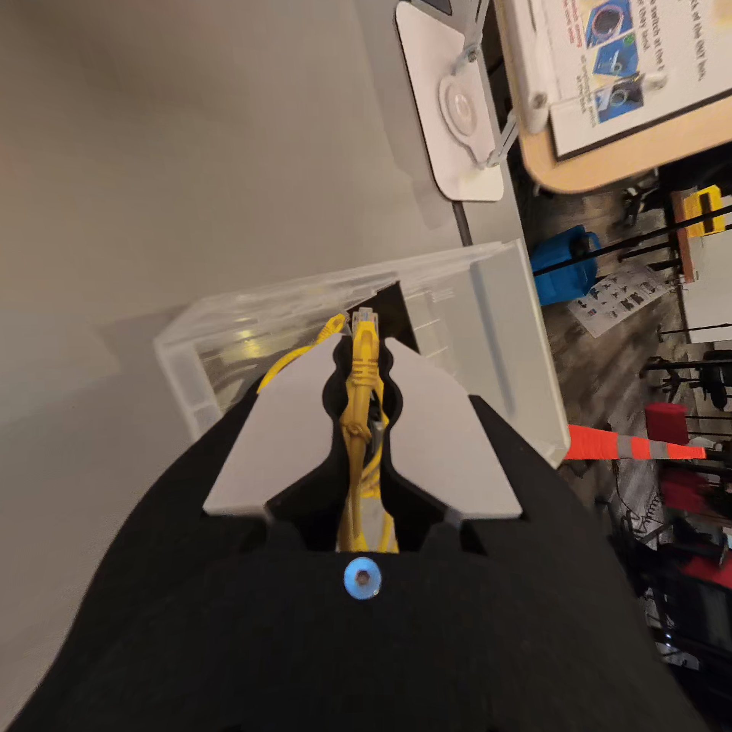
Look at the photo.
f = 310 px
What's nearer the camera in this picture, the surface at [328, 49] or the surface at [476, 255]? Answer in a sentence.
It's the surface at [476, 255].
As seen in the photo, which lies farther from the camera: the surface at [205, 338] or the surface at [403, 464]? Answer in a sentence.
I'd go with the surface at [205, 338].
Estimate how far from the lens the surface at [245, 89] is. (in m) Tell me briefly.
Roughly 0.242 m.
